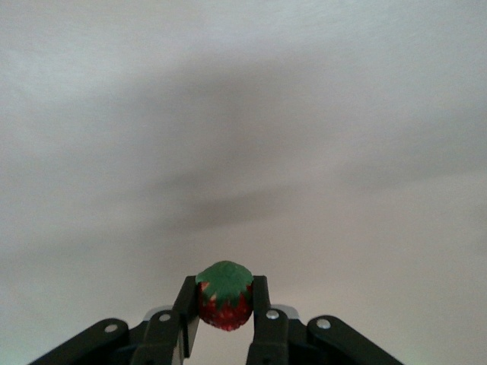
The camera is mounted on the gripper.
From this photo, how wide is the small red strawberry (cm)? About 2.6 cm.
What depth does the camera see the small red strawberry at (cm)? About 14.1 cm.
